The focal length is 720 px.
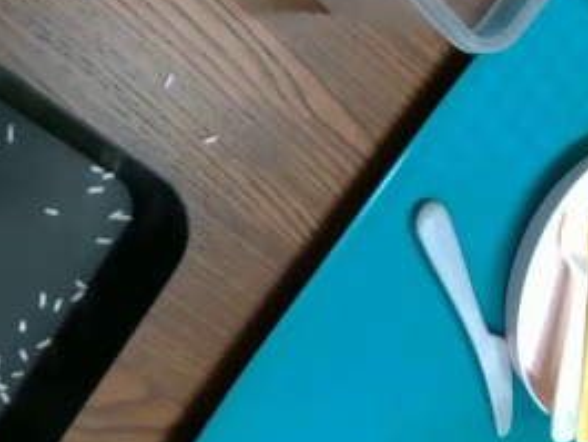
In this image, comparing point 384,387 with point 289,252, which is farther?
point 384,387

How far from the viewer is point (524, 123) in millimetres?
397

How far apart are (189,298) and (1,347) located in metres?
0.084

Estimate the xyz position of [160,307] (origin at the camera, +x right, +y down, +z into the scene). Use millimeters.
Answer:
(-60, 39, 323)

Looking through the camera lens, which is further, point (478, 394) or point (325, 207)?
point (478, 394)

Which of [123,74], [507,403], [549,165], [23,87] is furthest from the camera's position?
[507,403]

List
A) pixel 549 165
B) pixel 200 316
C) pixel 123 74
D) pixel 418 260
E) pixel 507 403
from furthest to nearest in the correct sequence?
pixel 507 403
pixel 549 165
pixel 418 260
pixel 200 316
pixel 123 74

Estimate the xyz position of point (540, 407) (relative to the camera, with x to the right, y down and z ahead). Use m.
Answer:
(0.147, 0.112, 0.437)

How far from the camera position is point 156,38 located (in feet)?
0.954

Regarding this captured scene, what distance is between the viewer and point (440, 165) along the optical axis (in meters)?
0.377

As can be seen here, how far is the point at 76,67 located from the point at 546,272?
289 millimetres

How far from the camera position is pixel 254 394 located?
0.358m

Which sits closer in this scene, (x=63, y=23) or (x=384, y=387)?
(x=63, y=23)

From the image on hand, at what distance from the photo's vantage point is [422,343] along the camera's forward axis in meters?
0.404

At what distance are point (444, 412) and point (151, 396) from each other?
184 millimetres

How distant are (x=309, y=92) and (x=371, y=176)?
56 mm

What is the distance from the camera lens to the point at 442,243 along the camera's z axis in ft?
1.249

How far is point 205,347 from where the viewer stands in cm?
33.9

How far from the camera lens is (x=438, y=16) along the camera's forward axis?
9.22 inches

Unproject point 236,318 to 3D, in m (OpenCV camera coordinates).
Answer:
(-0.028, 0.047, 0.343)

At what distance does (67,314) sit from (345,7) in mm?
178

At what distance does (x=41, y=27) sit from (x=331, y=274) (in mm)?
177

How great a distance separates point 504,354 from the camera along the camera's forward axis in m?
0.431
